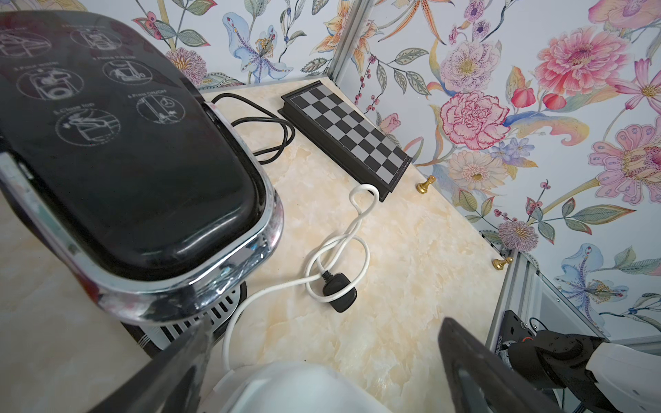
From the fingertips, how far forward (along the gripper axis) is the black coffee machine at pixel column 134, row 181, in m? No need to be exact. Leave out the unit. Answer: 0.03
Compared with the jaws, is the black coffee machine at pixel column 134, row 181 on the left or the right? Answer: left
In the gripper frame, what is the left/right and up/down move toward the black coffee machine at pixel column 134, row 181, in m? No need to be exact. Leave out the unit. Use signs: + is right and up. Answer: [-0.09, 0.05]
